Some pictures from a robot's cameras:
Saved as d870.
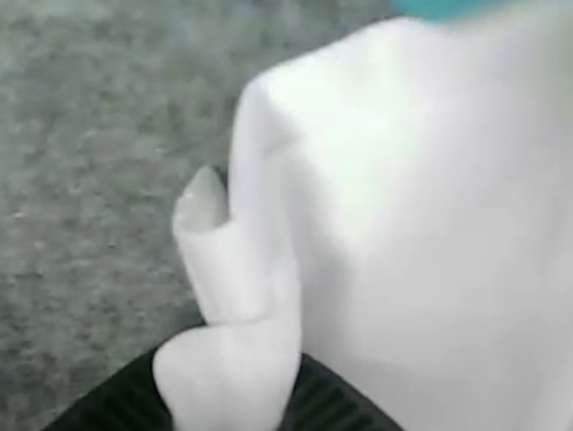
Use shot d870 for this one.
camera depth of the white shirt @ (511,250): 10.3 centimetres
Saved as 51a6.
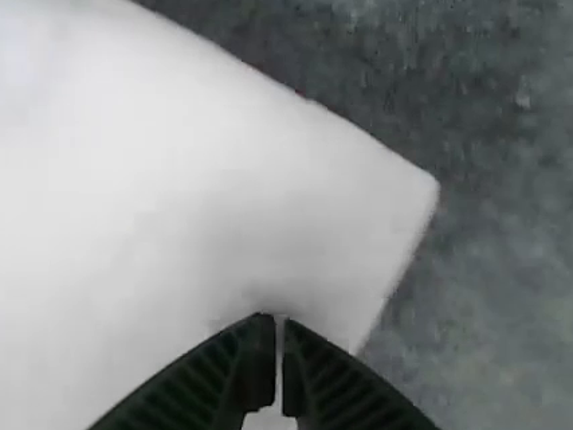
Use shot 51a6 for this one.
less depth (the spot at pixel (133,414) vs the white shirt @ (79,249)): the spot at pixel (133,414)
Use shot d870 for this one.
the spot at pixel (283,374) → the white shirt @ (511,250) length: 4.0 centimetres
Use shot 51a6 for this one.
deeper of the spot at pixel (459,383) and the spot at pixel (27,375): the spot at pixel (459,383)
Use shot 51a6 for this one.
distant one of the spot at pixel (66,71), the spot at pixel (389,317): the spot at pixel (389,317)
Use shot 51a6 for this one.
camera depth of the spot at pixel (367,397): 10.5 centimetres
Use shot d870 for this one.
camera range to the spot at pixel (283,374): 10.7 centimetres
